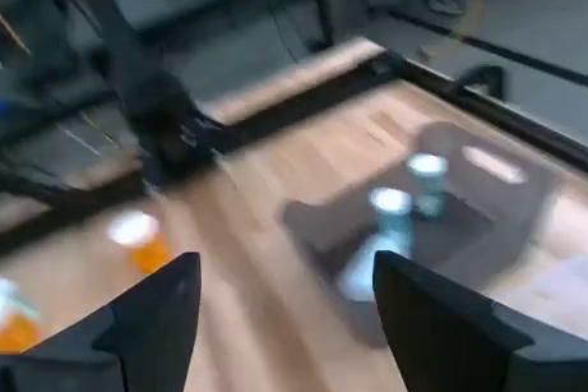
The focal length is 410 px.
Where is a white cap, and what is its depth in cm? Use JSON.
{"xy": [133, 230], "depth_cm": 44.6}
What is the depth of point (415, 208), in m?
0.428
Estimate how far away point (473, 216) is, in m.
0.400
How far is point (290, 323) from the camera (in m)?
0.376
